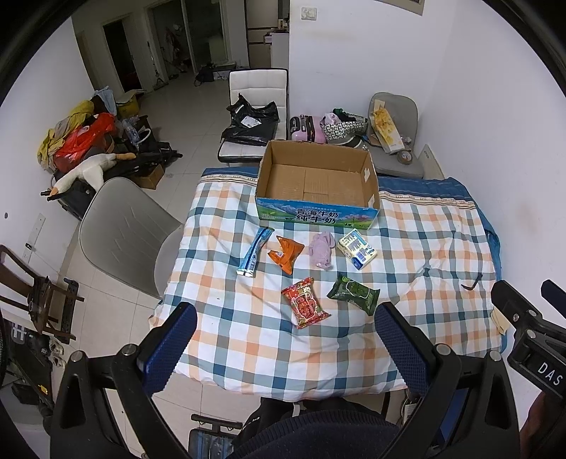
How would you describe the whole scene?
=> A table with a checked cloth stands in a white-walled room with a pale tiled floor, and a box and several small packets lie on it. Black gripper parts show along the bottom and right edges. Clutter is piled against the left wall, and a doorway is visible in the background.
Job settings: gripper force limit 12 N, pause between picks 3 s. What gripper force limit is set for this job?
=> 12 N
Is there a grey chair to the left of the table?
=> Yes, there is.
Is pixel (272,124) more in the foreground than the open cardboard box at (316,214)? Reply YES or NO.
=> NO
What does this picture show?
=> A robot gripper's view down onto a checked tablecloth with colourful packets and a cardboard box on it.
